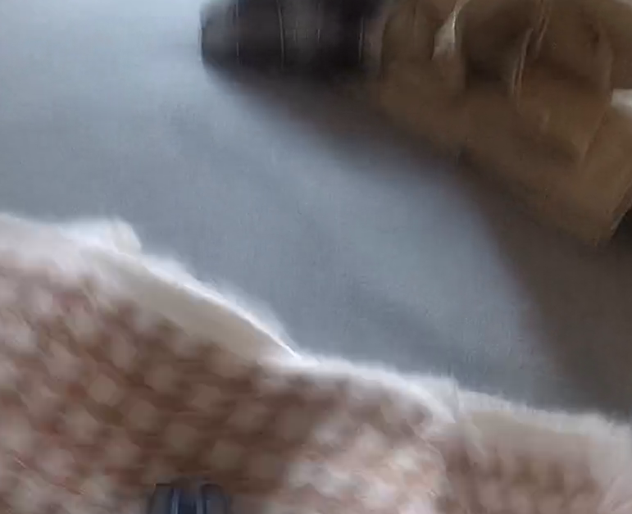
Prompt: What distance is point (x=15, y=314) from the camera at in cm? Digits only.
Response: 16.6

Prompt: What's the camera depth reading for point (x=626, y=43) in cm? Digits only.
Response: 31.7

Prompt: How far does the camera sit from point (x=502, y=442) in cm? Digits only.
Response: 18.1

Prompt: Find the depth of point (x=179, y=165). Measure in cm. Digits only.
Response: 33.5

